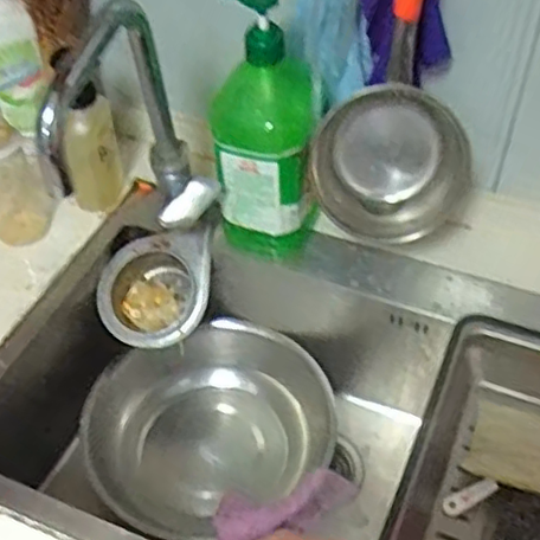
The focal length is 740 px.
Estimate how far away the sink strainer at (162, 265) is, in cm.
89.6
